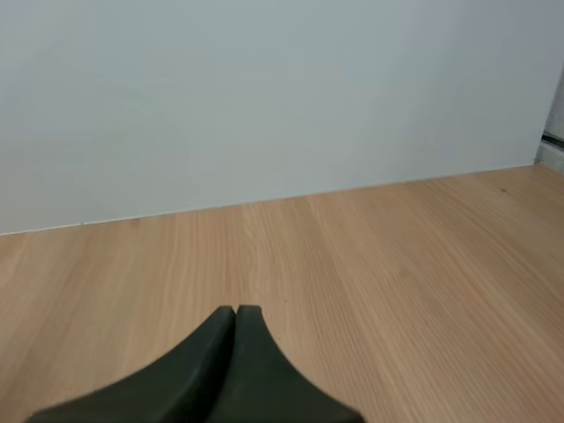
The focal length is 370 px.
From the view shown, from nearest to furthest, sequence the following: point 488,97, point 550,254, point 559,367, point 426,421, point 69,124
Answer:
1. point 426,421
2. point 559,367
3. point 550,254
4. point 69,124
5. point 488,97

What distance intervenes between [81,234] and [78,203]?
0.038 meters

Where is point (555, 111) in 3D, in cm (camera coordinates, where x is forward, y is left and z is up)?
(47.7, -35.2, 12.8)

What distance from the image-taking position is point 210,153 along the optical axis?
1.435 feet

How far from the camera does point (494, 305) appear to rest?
300 mm

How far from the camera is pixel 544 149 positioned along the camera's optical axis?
50.2 centimetres

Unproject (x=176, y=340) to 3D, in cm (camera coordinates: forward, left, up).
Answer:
(29.1, 8.4, -10.2)

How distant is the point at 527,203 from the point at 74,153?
1.704 feet

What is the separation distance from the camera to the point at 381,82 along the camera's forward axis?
42.8 cm

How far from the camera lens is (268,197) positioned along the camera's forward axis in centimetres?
47.5

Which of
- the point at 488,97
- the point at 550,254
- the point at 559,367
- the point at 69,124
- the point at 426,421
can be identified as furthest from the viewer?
the point at 488,97

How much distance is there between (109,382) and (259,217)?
23.6 cm

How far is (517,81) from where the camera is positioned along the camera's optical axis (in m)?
0.452

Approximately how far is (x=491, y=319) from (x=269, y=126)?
11.60 inches

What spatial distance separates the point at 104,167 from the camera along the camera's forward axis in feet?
1.397

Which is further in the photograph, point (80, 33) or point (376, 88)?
point (376, 88)

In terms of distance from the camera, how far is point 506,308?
0.296 metres

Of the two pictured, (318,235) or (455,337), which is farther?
(318,235)

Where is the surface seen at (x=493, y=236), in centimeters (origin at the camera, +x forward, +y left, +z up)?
(37.8, -21.6, -2.6)

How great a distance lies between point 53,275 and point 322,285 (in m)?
0.273

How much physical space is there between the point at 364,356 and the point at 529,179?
36.0cm

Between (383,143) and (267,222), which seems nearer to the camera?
(267,222)

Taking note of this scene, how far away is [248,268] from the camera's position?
14.25 inches
